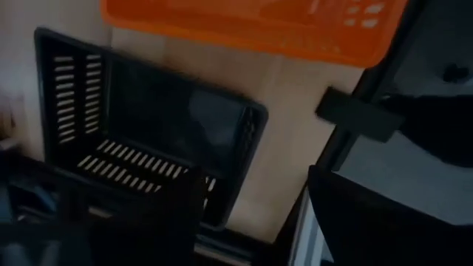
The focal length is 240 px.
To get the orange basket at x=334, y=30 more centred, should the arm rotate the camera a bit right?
Yes
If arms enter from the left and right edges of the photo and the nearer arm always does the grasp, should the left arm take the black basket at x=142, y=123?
Yes
